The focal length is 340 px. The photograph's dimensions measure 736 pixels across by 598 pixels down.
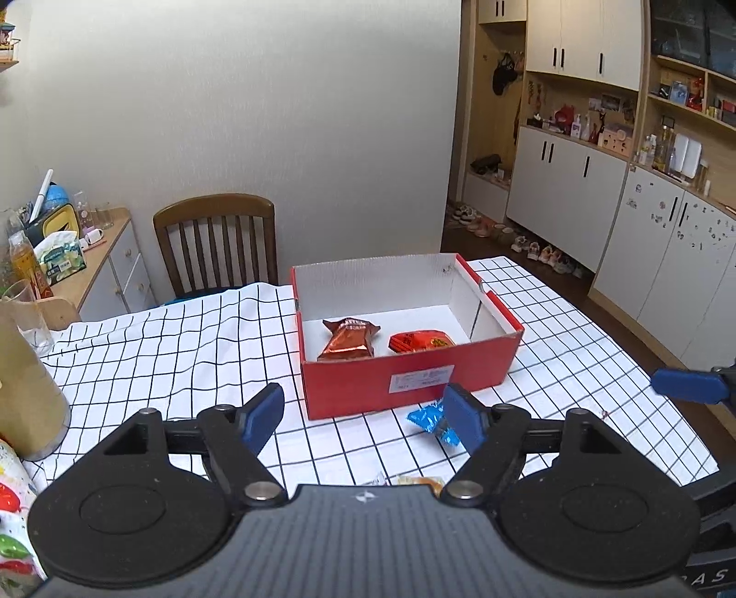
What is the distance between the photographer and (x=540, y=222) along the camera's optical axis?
225.0 cm

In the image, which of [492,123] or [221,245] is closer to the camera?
[221,245]

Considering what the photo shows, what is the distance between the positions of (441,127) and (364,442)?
4.046ft

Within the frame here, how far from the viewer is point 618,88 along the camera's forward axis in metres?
1.32

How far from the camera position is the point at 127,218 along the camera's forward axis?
92.3 cm

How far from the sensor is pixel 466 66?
2375 millimetres

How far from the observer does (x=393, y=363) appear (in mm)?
363

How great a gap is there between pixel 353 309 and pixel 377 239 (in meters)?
0.89

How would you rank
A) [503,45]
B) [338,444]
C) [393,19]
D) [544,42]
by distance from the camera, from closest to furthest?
[338,444] < [393,19] < [544,42] < [503,45]

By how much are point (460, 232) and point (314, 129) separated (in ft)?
6.27

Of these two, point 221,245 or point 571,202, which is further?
point 571,202

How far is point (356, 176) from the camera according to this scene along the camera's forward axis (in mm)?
1213

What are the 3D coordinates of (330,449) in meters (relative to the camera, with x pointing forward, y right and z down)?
(0.373, -0.038, 0.165)

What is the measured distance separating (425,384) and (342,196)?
3.251ft

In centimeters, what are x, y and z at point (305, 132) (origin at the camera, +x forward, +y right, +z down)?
(105.5, -19.8, -59.1)

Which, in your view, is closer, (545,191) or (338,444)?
(338,444)

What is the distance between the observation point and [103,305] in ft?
2.17

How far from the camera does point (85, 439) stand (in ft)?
1.08

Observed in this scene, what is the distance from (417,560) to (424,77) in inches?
54.14

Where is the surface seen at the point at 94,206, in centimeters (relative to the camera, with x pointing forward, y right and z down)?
(87.3, -91.9, -34.1)

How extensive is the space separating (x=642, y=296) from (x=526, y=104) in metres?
1.61

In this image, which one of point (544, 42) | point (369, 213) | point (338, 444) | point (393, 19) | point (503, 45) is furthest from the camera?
point (503, 45)

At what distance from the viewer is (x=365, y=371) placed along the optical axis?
14.23 inches
